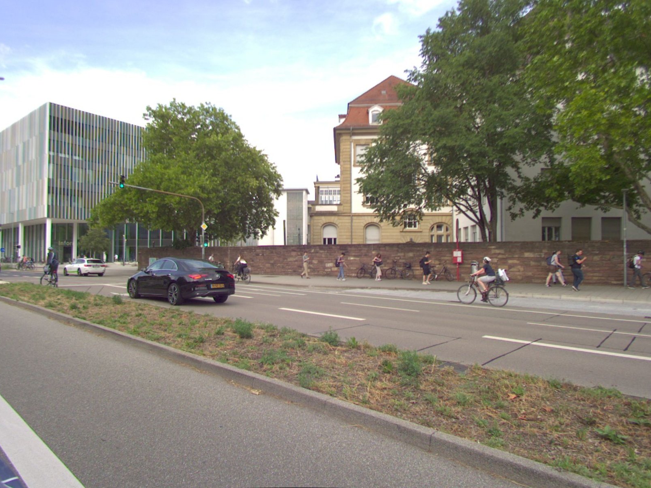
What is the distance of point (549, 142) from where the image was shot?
753 inches

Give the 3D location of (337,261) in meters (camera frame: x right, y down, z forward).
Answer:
(0.73, 1.04, 25.08)

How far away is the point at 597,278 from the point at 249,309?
60.3 feet

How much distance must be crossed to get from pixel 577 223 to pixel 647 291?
45.5ft

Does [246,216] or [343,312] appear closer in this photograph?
[343,312]

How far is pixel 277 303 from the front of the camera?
13474 mm

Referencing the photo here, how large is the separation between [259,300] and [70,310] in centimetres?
624

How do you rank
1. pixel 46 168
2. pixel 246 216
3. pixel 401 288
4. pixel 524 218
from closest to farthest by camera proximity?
pixel 401 288, pixel 524 218, pixel 246 216, pixel 46 168

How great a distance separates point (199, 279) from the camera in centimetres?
1118

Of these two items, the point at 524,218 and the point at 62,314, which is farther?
the point at 524,218

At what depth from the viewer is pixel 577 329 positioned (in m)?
9.47

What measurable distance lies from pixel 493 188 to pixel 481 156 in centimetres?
364

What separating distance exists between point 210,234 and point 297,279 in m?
12.8

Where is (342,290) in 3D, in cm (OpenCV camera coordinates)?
(86, 234, 2107)

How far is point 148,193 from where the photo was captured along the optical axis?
1250 inches

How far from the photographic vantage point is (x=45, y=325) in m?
7.74

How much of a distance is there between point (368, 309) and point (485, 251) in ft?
44.6

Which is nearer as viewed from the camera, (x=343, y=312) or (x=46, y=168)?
(x=343, y=312)

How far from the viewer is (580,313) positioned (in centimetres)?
1325

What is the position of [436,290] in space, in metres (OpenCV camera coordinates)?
(5.34, 2.21, 20.11)

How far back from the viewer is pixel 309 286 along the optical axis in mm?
22107

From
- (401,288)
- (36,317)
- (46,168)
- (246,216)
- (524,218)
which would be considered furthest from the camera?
(46,168)

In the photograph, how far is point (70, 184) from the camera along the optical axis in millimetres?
70869
